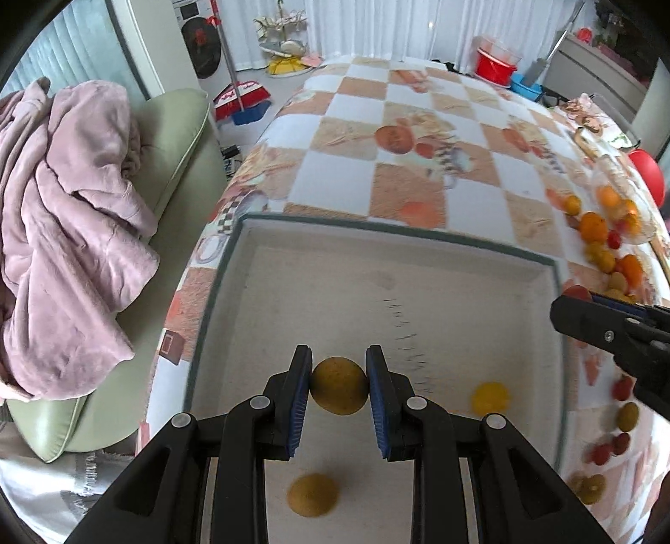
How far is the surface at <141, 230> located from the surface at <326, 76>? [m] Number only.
0.380

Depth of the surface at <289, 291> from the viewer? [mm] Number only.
161

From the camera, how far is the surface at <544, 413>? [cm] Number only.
10.7

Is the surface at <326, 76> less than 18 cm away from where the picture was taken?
Nope

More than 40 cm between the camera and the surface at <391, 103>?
Nope

